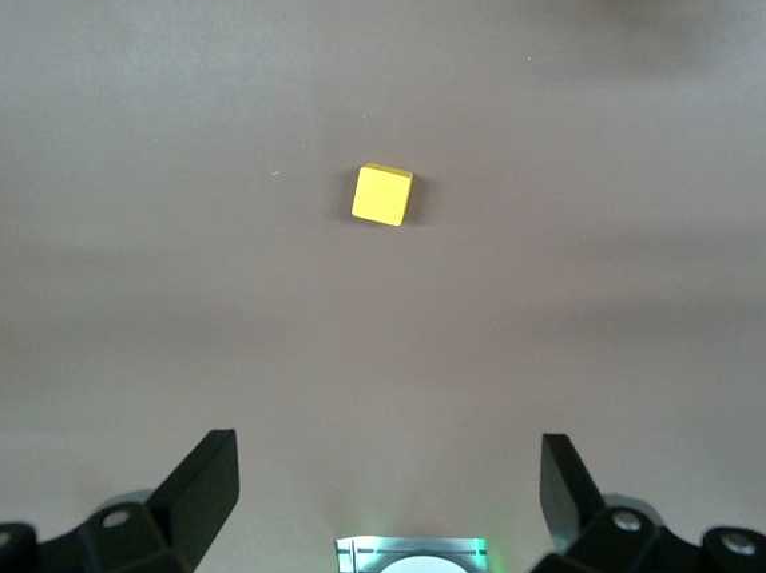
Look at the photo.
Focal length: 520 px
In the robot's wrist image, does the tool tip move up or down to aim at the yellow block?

Up

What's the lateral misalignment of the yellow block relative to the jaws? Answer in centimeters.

Left by 3.2 cm

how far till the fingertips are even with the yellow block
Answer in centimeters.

35.6 cm

